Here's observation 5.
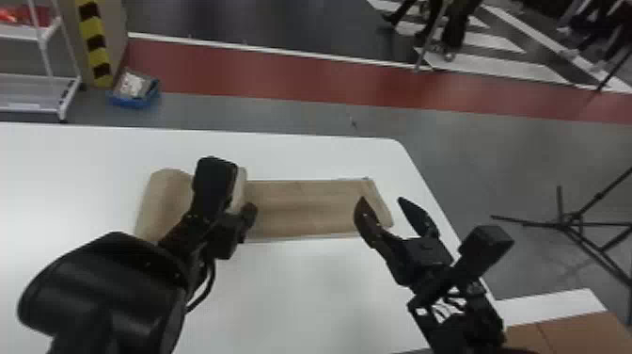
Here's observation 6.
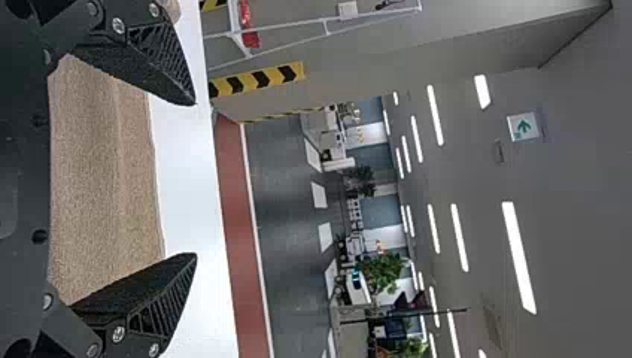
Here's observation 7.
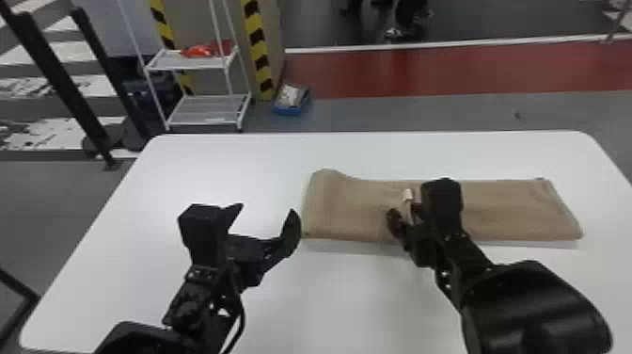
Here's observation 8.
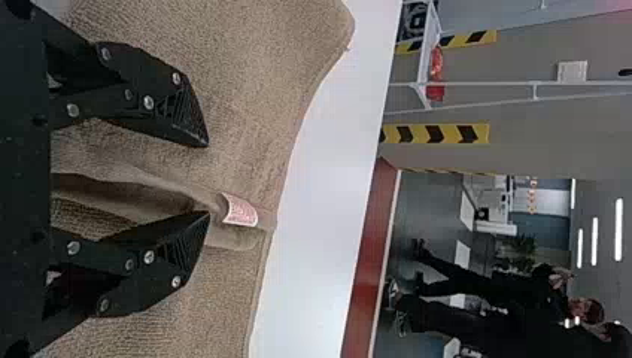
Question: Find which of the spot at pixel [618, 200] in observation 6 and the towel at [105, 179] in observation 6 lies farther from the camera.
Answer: I think the spot at pixel [618, 200] in observation 6.

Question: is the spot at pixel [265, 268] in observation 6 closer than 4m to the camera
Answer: Yes

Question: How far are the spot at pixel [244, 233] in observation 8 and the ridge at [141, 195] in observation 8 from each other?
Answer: My estimate is 0.08m.

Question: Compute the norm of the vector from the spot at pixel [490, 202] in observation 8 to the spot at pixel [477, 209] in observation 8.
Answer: Somewhere around 0.38m.

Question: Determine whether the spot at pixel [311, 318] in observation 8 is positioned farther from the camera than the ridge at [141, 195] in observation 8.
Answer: Yes

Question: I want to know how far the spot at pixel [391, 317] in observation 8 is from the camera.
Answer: Looks like 3.23m.

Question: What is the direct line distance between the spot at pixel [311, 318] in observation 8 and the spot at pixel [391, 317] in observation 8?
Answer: Roughly 3.21m in a straight line.

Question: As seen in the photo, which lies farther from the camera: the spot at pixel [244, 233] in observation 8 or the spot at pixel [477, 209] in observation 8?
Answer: The spot at pixel [477, 209] in observation 8 is further.

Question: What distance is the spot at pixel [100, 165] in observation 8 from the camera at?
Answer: Somewhere near 0.16m.

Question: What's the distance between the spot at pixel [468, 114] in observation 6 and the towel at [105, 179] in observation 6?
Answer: approx 5.00m

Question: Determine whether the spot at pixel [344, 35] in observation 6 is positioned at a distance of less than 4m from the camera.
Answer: Yes

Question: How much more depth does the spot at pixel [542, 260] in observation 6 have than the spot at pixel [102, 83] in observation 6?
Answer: Roughly 2.91m.

